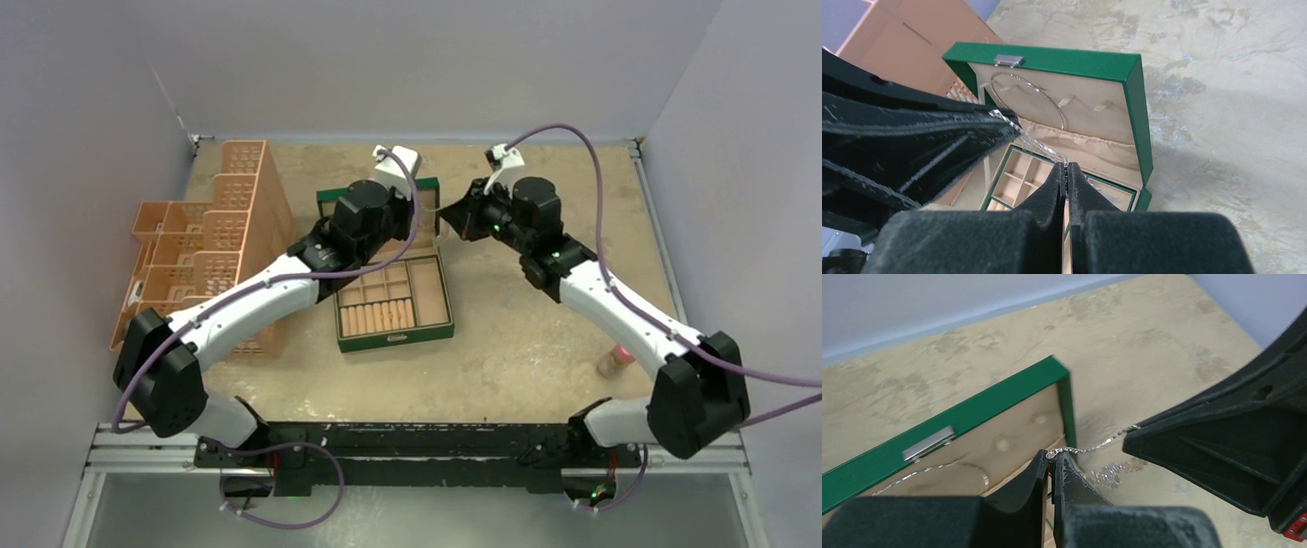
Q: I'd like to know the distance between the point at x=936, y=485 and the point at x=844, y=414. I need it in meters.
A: 0.312
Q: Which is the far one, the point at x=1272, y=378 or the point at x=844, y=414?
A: point at x=844, y=414
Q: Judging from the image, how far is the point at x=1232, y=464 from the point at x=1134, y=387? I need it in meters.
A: 0.343
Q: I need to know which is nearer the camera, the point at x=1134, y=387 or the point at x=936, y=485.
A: point at x=936, y=485
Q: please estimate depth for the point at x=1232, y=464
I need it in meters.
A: 0.131
